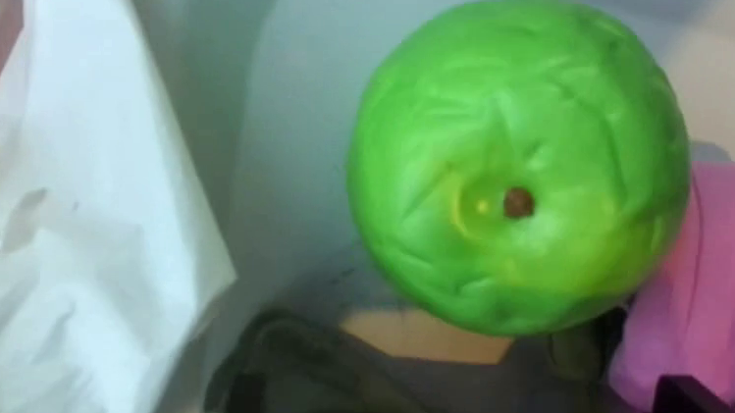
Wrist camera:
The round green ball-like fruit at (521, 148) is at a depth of 15.2 centimeters.
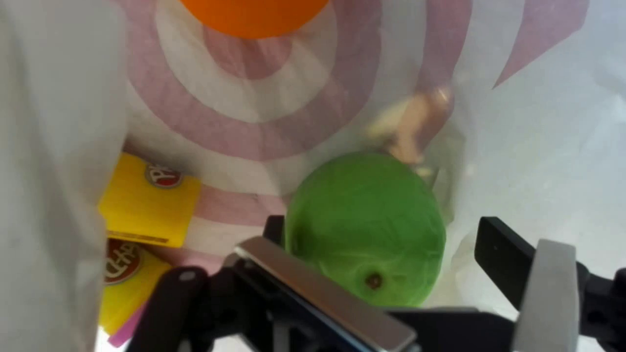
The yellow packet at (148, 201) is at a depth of 16.5 centimeters.
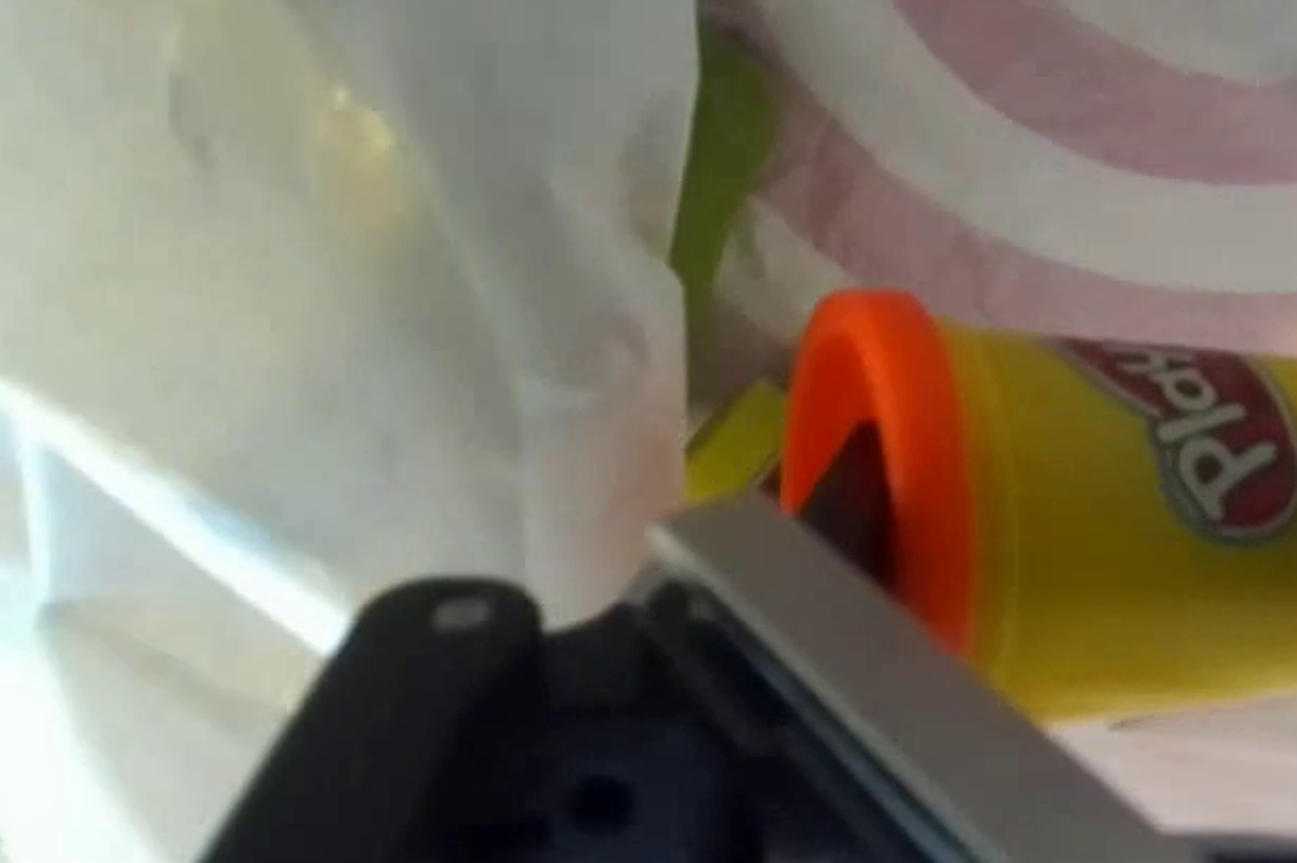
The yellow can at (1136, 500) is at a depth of 15.0 centimeters.
